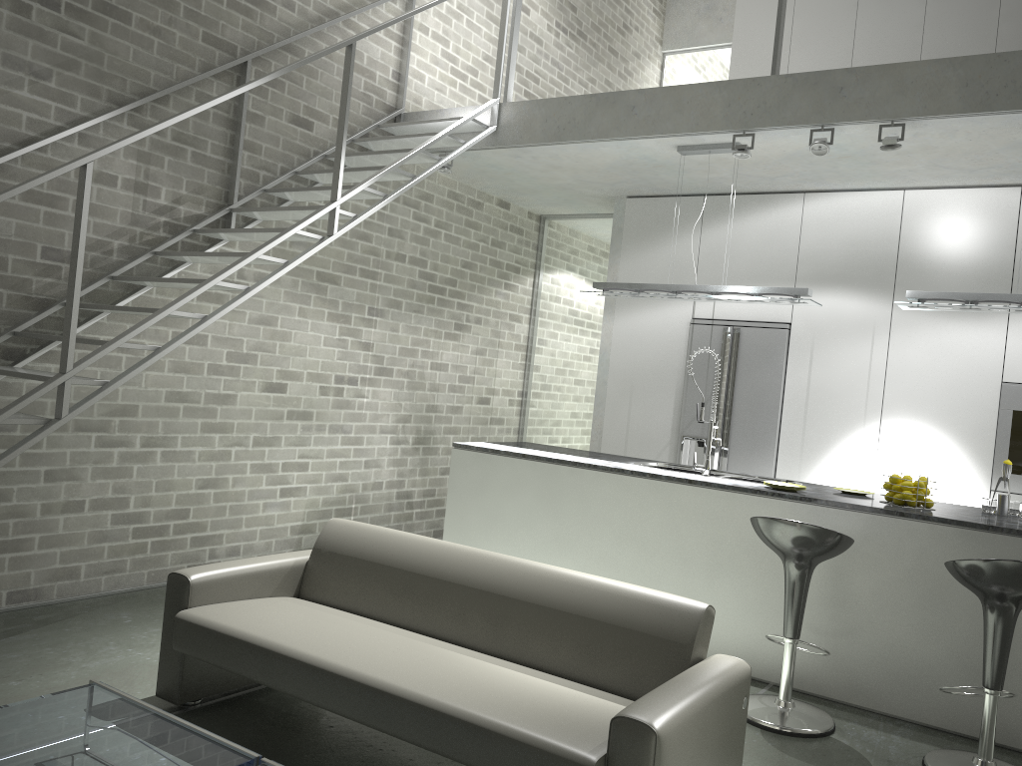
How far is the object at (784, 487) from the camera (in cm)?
470.0
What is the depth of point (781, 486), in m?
4.692
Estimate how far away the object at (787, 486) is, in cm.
470.0
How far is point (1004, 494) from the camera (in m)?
4.455
